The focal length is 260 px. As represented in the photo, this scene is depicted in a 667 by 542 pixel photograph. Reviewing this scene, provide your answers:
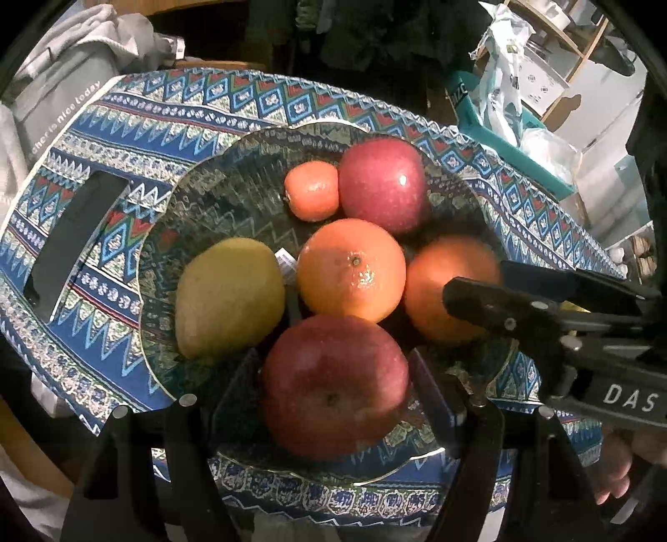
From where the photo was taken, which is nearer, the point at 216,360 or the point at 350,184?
the point at 216,360

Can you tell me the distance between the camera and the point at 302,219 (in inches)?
7.92

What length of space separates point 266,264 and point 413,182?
10.3 centimetres

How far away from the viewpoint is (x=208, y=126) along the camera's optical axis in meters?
0.212

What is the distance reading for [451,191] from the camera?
17.6 cm

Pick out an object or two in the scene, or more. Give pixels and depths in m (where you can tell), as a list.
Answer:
- glass bowl (201, 200)
- small tangerine (311, 190): 0.167 m
- yellow mango (229, 296): 0.112 m

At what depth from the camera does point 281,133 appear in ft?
0.577

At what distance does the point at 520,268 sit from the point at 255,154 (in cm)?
20.3

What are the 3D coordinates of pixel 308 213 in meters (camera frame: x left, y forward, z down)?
(0.017, 0.177, -0.048)

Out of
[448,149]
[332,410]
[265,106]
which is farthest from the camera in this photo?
[448,149]

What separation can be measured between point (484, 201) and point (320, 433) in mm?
235

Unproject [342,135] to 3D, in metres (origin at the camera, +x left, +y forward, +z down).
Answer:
(-0.009, 0.186, -0.120)

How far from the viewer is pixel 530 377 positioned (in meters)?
0.187

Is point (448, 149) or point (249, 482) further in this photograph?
point (448, 149)

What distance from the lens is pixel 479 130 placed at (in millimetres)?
344

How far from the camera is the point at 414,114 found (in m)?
0.251

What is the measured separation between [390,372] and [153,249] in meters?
0.148

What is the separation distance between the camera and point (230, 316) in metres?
0.108
